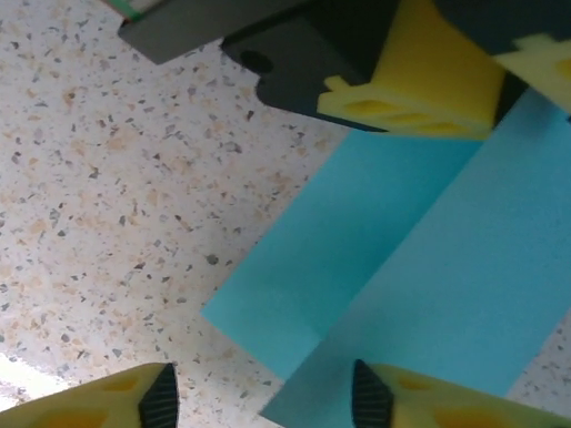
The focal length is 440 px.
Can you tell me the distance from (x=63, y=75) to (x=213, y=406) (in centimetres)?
11.6

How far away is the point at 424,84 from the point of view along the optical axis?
7.7 centimetres

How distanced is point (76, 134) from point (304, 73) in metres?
0.093

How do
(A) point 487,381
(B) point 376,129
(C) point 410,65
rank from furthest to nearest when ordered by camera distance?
(A) point 487,381 > (B) point 376,129 > (C) point 410,65

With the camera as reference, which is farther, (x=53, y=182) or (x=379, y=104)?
(x=53, y=182)

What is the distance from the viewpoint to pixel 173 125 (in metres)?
0.138

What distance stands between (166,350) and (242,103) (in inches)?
3.29

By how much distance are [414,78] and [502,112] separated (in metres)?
0.033

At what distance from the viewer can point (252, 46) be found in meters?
0.066

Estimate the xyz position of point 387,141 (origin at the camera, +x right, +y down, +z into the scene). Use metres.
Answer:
(0.034, -0.024, 0.149)

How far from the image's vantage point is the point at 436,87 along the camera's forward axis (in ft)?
0.259

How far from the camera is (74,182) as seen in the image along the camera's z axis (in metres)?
0.133

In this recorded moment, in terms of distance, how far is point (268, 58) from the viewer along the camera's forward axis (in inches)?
2.73

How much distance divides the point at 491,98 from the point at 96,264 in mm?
116

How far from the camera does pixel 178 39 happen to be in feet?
0.209

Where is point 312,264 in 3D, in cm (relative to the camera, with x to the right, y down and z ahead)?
(0.9, 1.7, 14.3)

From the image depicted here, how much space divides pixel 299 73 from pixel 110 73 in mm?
90

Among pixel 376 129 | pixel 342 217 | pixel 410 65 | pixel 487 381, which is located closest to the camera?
pixel 410 65

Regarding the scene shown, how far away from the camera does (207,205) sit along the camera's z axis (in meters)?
0.139

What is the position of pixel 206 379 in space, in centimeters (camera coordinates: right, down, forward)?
(-2.5, 5.3, 13.7)

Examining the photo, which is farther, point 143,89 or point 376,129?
point 143,89

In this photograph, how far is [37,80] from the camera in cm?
13.2
